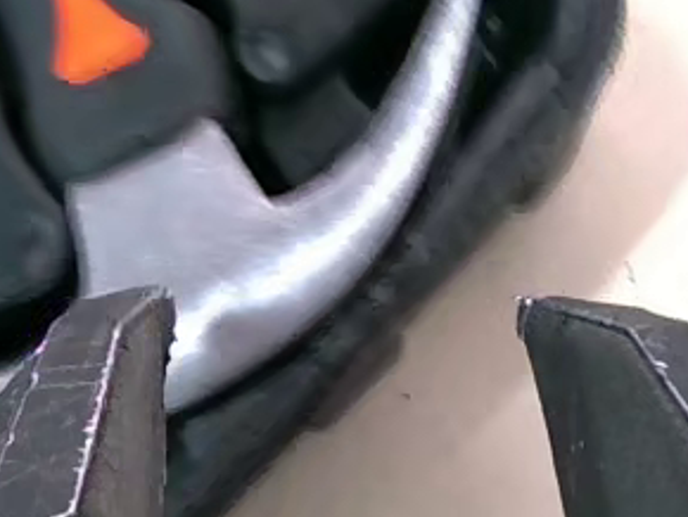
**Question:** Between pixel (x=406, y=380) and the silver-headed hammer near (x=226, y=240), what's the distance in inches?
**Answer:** 1.3 inches

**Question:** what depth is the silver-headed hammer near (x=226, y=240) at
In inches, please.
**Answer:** 5.1 inches

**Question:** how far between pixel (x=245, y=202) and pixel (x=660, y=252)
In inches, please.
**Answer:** 2.4 inches

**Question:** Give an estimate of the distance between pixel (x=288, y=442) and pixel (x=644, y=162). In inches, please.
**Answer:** 2.6 inches

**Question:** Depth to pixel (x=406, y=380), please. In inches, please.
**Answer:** 5.5 inches

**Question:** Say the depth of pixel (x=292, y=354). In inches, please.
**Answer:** 5.1 inches

